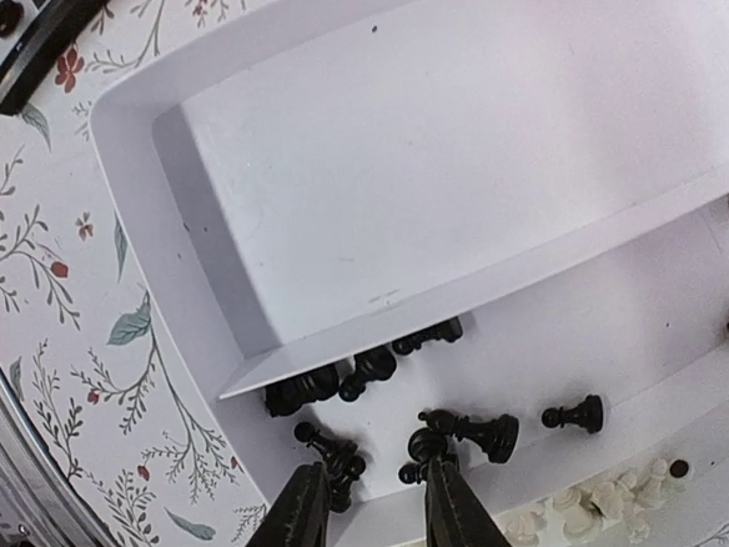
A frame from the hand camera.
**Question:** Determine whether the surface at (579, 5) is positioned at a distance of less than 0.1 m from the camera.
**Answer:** No

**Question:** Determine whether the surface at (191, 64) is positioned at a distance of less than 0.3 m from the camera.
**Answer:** Yes

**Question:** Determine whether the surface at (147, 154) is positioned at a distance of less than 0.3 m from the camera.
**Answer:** Yes

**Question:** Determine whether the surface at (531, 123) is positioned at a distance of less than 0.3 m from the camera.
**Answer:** Yes

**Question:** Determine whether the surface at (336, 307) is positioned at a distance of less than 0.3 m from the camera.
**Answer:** Yes

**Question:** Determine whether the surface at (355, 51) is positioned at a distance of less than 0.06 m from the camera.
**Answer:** No

